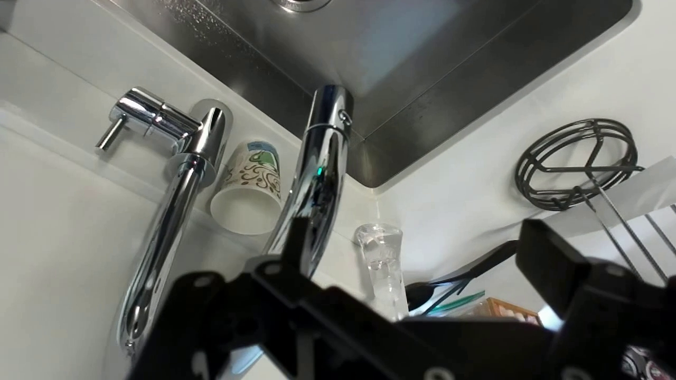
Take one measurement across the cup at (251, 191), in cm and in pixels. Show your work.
Actual span ≈ 12.8 cm
Edge pixels: (235, 232), (271, 144)
Span in pixels = √((271 - 235)² + (232 - 144)²) = 95 px
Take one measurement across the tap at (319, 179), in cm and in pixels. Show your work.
Actual span ≈ 2.8 cm
Edge pixels: (295, 172), (342, 187)
Span in pixels = √((342 - 295)² + (187 - 172)²) = 49 px
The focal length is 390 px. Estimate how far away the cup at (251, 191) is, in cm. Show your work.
Distance from the camera = focal length × actual span / span in pixels = 390 × 12.8 / 95 = 52.5 cm
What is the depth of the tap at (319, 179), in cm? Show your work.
Distance from the camera = focal length × actual span / span in pixels = 390 × 2.8 / 49 = 22.3 cm
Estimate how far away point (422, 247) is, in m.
0.77
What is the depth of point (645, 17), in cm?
46.3
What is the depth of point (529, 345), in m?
0.09
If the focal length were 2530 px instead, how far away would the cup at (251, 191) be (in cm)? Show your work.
Distance from the camera = focal length × actual span / span in pixels = 2530 × 12.8 / 95 = 340.9 cm
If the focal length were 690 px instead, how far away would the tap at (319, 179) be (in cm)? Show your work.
Distance from the camera = focal length × actual span / span in pixels = 690 × 2.8 / 49 = 39.4 cm
